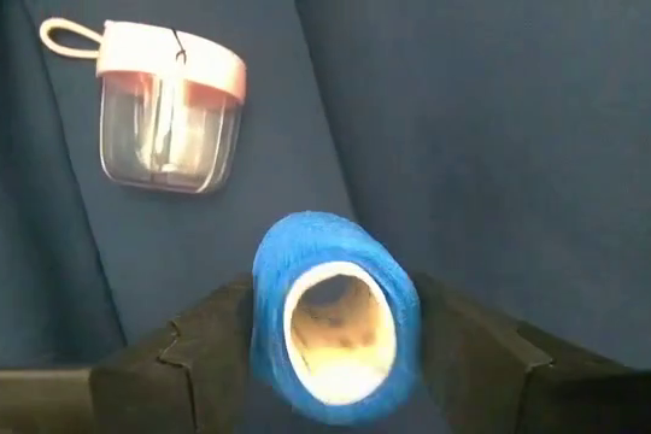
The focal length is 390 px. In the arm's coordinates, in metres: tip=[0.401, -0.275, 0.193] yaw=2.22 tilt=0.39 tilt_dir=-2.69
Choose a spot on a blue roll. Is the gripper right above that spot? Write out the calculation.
Blue roll: pixel (335, 316)
Going straight down, the gripper lands at: (286, 249)
Offset right in the image ≈ 0.002 m
Offset up in the image ≈ -0.009 m
Image right, in the arm's axes = (cos(yaw), sin(yaw)) = (cos(2.22), sin(2.22)) = (-0.605, 0.797)
Image up, in the arm's axes = (-sin(yaw), cos(yaw)) = (-0.797, -0.605)
Move = offset right * image right + offset up * image up = 0.002 * (-0.605, 0.797) + (-0.009) * (-0.797, -0.605) = (0.006, 0.007) m
Goal = tip + move = (0.401, -0.275) + (0.006, 0.007) = (0.407, -0.268) m
Length of the move = sqrt(0.006^2 + 0.007^2) = 0.009 m
Lined up (within 0.02 m)? 0.009 < 0.02, so yes
